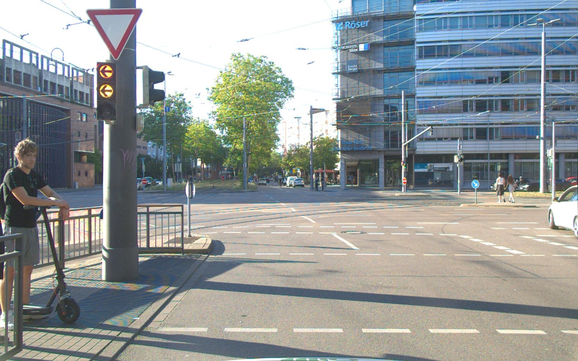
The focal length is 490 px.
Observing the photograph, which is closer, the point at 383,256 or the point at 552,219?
the point at 383,256

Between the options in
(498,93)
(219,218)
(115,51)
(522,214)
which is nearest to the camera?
(115,51)

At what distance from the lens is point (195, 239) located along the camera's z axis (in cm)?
1158

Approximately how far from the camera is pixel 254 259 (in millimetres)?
9268

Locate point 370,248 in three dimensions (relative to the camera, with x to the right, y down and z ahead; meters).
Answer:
(1.72, 1.53, 10.97)

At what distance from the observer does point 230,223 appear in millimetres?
17436

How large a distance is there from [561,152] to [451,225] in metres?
51.1

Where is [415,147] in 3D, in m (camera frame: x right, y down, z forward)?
(15.23, -3.54, 60.83)

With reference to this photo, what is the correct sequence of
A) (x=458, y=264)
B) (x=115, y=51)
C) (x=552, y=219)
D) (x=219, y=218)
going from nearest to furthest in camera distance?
1. (x=115, y=51)
2. (x=458, y=264)
3. (x=552, y=219)
4. (x=219, y=218)

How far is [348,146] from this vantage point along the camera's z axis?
212 ft

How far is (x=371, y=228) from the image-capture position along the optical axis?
15.3 m

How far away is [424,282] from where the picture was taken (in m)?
7.37

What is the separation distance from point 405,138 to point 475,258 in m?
52.4

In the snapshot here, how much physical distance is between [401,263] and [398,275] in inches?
48.9

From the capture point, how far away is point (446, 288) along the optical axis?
22.5 ft

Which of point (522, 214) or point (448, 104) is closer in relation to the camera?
point (522, 214)

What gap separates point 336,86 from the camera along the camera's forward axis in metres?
63.9

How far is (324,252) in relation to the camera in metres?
10.3

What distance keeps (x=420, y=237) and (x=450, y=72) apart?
168 ft

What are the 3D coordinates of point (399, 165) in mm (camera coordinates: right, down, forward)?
(14679, -1562, 67701)

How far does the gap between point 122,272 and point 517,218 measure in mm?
15883

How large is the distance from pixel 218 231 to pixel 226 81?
53722 millimetres
